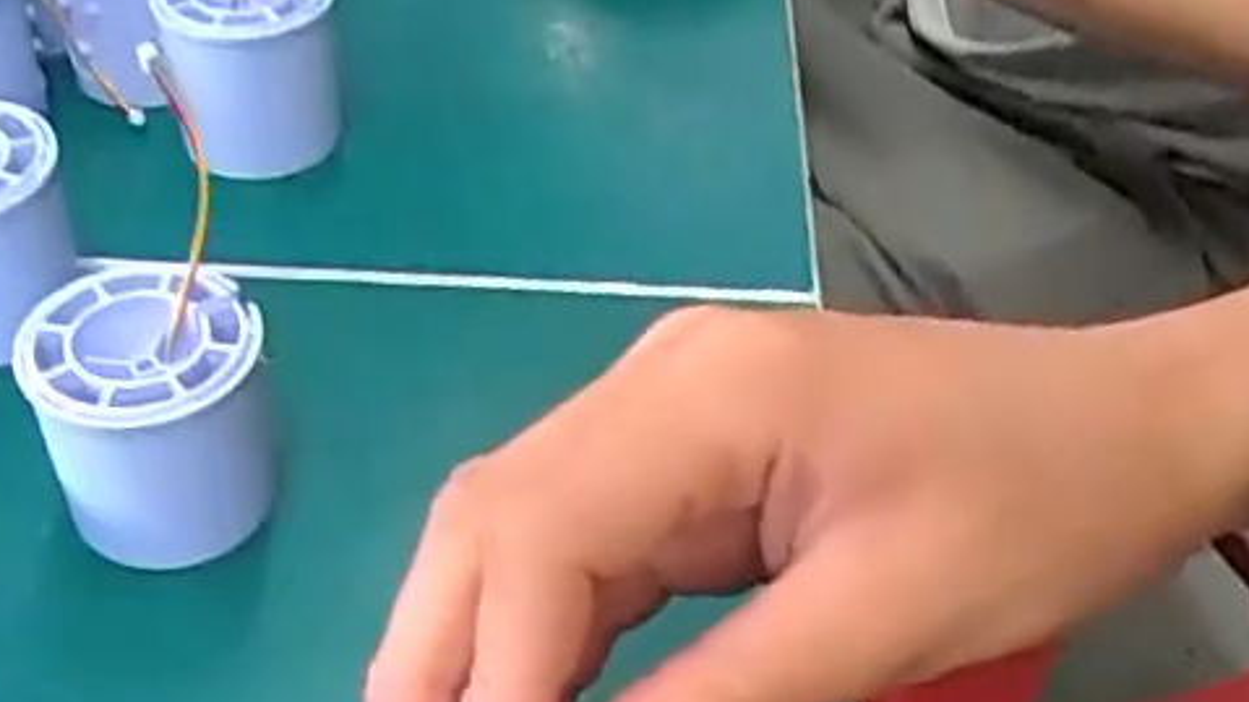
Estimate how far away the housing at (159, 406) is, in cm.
36.1
